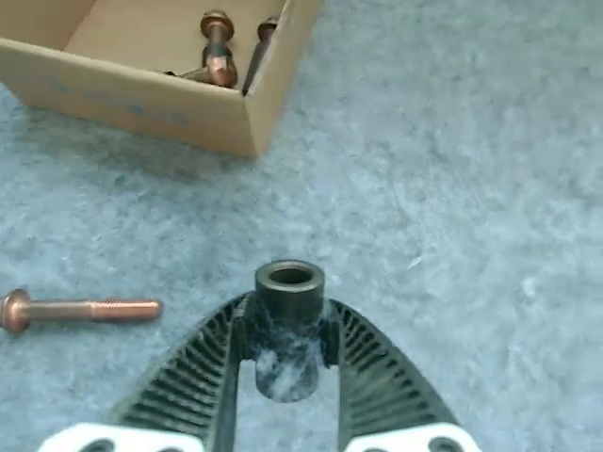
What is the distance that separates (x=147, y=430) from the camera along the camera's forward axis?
0.07 metres

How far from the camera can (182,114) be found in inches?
8.30

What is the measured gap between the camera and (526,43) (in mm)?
259

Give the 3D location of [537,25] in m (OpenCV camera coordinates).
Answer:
(0.140, -0.125, 0.264)

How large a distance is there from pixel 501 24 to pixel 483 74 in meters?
0.04

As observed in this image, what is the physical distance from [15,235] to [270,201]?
133 mm

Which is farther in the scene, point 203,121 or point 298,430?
point 203,121

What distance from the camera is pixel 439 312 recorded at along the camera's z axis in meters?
0.20

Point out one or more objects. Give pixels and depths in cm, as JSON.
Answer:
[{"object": "sleeve", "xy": [287, 344], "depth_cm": 10.9}]

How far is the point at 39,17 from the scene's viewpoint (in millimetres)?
247

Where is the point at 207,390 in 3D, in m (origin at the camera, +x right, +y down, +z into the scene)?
(-0.022, 0.034, 0.088)

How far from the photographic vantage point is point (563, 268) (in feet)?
0.66

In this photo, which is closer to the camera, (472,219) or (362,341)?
(362,341)

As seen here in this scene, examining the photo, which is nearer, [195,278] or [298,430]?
[298,430]

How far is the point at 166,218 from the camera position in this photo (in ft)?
0.72

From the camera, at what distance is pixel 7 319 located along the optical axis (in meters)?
0.19

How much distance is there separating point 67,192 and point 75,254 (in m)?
0.04

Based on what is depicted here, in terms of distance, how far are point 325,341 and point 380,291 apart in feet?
0.30
